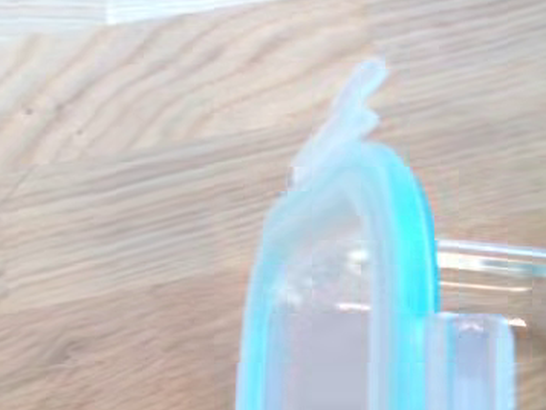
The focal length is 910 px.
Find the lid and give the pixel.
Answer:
(337, 372)

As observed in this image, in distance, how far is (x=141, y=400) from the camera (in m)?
0.330

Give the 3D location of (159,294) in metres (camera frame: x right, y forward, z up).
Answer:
(-0.041, 0.336, -0.033)

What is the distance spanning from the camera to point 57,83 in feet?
1.126

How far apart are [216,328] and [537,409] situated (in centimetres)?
12.1

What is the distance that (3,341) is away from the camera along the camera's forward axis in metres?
0.326

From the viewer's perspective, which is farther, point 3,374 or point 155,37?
point 155,37

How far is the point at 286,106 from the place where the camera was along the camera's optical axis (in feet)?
1.159

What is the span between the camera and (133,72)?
0.348m

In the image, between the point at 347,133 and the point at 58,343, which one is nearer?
the point at 58,343

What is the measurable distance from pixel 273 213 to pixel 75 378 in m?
0.092

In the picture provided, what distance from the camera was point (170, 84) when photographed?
34.9 cm

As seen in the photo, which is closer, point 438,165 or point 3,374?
point 3,374

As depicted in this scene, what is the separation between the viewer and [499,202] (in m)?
0.358

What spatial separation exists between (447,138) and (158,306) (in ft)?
0.422

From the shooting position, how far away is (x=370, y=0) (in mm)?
365

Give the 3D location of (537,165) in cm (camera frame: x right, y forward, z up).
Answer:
(10.2, 36.3, 1.5)

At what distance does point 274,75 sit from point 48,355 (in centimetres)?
13.4
